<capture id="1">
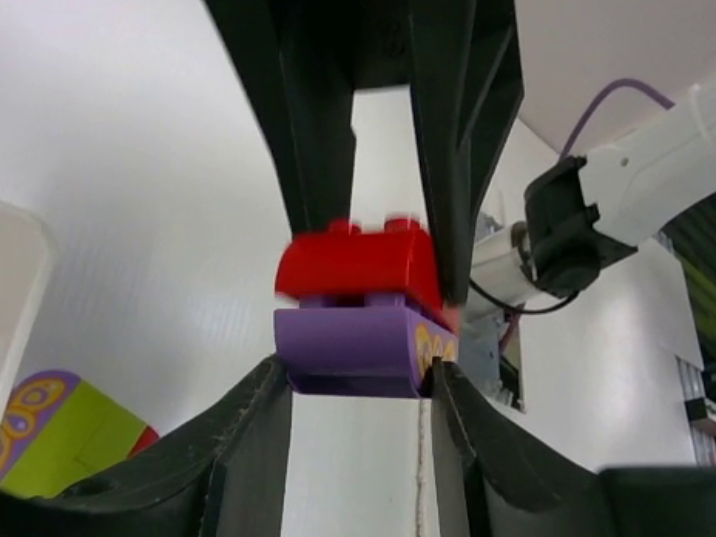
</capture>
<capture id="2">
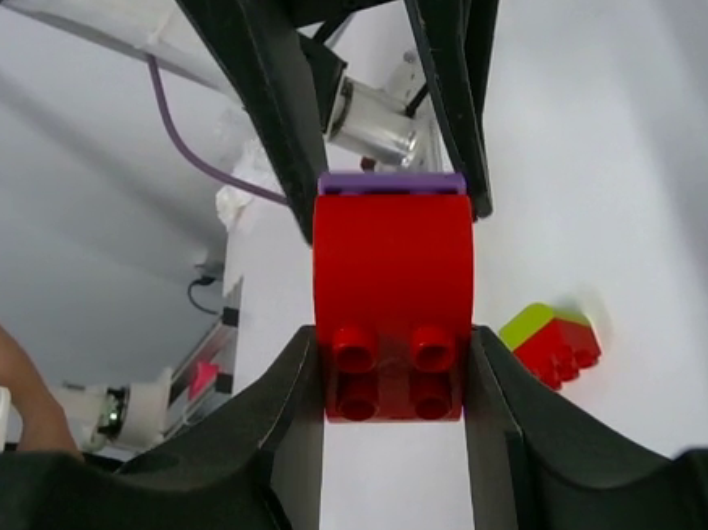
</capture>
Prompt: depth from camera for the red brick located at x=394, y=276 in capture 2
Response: Around 12.3 cm.

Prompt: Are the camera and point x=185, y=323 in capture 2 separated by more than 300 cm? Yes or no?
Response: no

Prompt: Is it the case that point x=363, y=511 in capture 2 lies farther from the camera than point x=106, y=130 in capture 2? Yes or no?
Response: no

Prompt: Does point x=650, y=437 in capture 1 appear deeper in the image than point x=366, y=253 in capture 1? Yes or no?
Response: yes

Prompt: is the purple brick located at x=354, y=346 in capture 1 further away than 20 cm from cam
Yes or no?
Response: no

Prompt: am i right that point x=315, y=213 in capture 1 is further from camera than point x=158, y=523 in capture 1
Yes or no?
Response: yes

